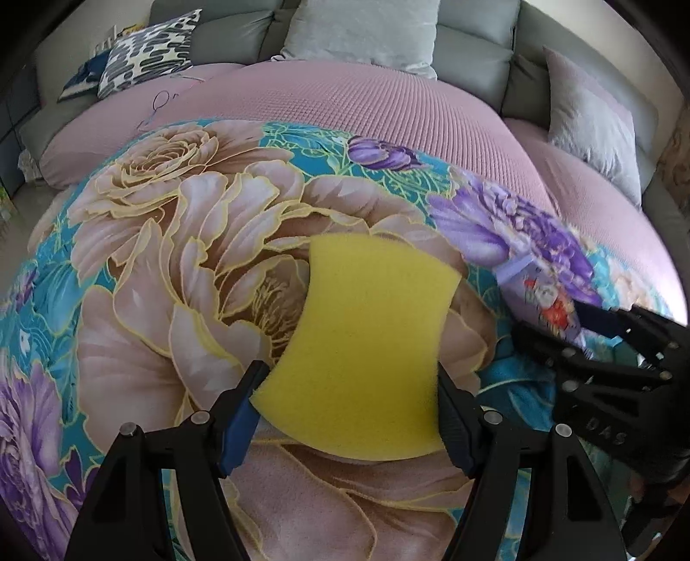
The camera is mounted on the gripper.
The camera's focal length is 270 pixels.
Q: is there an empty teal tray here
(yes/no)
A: No
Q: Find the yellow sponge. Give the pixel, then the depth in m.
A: (367, 345), 0.097 meters
